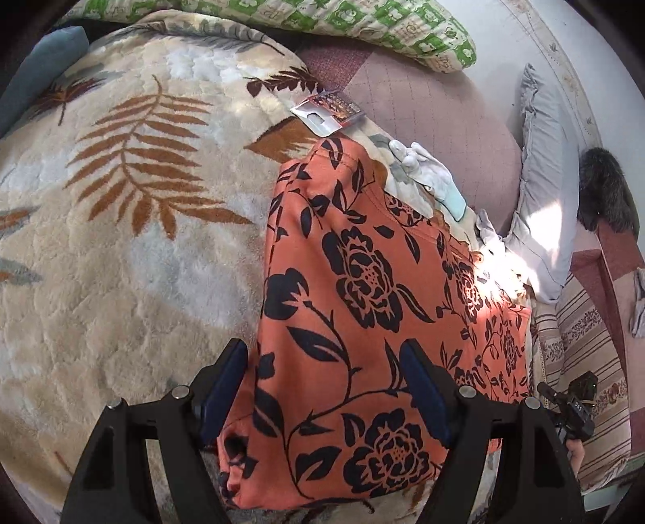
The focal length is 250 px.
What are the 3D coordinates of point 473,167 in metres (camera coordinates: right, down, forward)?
(0.288, -0.209, 0.369)

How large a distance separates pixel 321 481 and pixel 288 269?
4.43 inches

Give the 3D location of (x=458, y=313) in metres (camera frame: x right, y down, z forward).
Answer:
(0.140, 0.037, 0.224)

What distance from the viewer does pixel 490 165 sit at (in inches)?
14.52

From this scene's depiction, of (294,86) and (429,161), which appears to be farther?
(429,161)

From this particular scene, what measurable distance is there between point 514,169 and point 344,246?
50.8 centimetres

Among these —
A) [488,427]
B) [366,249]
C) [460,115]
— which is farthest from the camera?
[460,115]

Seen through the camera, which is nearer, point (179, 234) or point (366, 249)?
point (179, 234)

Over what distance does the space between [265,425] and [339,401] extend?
4.2 centimetres

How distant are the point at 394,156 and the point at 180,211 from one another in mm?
299

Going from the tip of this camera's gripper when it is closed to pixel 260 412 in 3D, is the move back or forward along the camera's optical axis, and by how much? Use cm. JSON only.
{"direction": "back", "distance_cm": 4.1}

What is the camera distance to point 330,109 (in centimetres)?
25.5

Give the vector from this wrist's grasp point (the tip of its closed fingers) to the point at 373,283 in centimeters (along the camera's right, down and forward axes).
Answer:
(3.5, -3.0, 3.4)

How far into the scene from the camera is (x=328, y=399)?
0.363 feet

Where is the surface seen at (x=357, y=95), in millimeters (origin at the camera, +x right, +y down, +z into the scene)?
(56, -282, 305)

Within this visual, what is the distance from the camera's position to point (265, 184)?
178 mm

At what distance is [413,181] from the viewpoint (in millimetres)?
330

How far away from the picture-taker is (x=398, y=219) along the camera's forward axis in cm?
21.6

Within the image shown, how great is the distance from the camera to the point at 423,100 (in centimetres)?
30.1

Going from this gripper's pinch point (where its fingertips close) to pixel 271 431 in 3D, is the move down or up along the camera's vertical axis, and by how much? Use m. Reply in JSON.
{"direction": "down", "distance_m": 0.030}

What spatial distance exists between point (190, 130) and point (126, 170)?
6.4 centimetres

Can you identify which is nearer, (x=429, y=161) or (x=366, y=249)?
(x=366, y=249)

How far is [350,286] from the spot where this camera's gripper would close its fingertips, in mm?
39

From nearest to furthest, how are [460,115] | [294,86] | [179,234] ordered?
[179,234], [294,86], [460,115]

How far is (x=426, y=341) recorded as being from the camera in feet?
0.586

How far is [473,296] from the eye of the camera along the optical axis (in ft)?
0.854

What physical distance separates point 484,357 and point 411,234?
0.582ft
